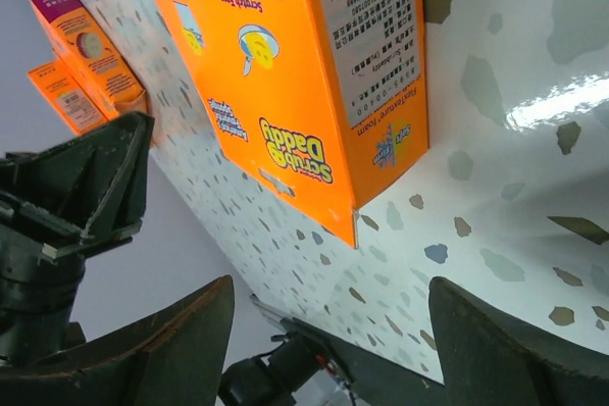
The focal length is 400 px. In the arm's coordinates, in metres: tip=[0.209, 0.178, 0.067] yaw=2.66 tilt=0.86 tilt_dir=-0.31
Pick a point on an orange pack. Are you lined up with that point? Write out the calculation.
Orange pack: at (80, 43)
Going straight down, the gripper lands at: (437, 201)
Offset right in the picture ≈ -0.426 m
Offset up in the picture ≈ -0.104 m (measured in the arm's xy plane; from this camera angle, the point appears above the landing spot)
Picture right, in the arm's axes = (cos(yaw), sin(yaw)) = (cos(2.66), sin(2.66)) = (-0.886, 0.463)
Picture up, in the arm's axes = (-sin(yaw), cos(yaw)) = (-0.463, -0.886)
Move = offset right × picture right + offset up × picture up = -0.426 × (-0.886, 0.463) + (-0.104) × (-0.463, -0.886) = (0.426, -0.105) m
Target = tip + move = (0.209, 0.178) + (0.426, -0.105) = (0.635, 0.073) m
Length of the move = √(0.426² + (-0.105)²) = 0.439 m
Lined up (within 0.02 m)? 0.439 ≥ 0.02, so no
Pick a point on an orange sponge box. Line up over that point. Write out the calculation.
Orange sponge box: at (307, 73)
Going straight down, the gripper lands at: (437, 201)
Offset right in the picture ≈ -0.026 m
Offset up in the picture ≈ 0.069 m
Picture right, in the arm's axes = (cos(yaw), sin(yaw)) = (cos(2.66), sin(2.66)) = (-0.886, 0.463)
Picture up, in the arm's axes = (-sin(yaw), cos(yaw)) = (-0.463, -0.886)
Move = offset right × picture right + offset up × picture up = -0.026 × (-0.886, 0.463) + 0.069 × (-0.463, -0.886) = (-0.009, -0.073) m
Target = tip + move = (0.209, 0.178) + (-0.009, -0.073) = (0.200, 0.105) m
Length of the move = √((-0.009)² + (-0.073)²) = 0.074 m
Lined up before the move (within 0.02 m)? 0.074 ≥ 0.02, so no
